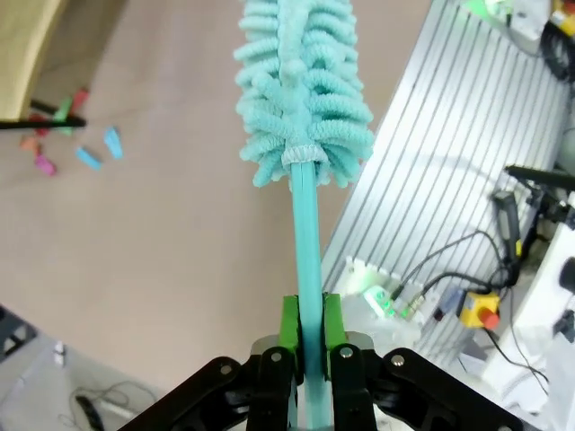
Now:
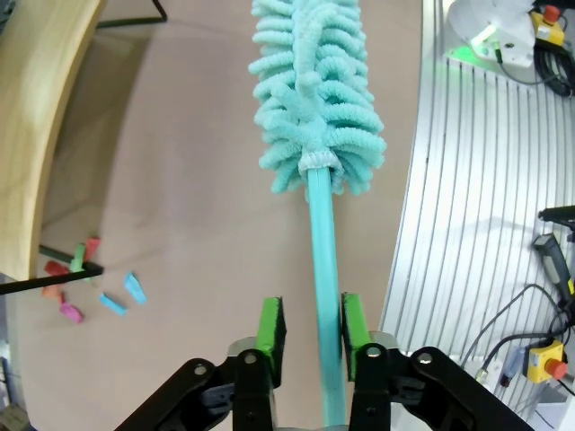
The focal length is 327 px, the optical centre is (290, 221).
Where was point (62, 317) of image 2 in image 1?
[35, 170]
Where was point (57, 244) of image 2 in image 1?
[44, 95]
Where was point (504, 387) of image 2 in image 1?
[436, 320]
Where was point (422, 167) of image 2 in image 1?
[407, 91]
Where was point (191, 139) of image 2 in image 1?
[199, 11]
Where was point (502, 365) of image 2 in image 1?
[439, 299]
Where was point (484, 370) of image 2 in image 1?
[422, 295]
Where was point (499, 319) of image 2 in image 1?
[445, 252]
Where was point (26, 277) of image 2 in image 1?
[16, 115]
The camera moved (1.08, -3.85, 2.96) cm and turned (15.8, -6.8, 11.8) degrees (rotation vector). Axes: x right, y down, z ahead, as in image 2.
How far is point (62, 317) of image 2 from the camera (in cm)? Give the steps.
Match in image 1: (35, 170)
Lens distortion: too large to triangulate
Estimated depth ≈ 42.1 cm
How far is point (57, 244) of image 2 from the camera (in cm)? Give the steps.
Match in image 1: (44, 95)
Lens distortion: too large to triangulate
Estimated depth ≈ 42.4 cm
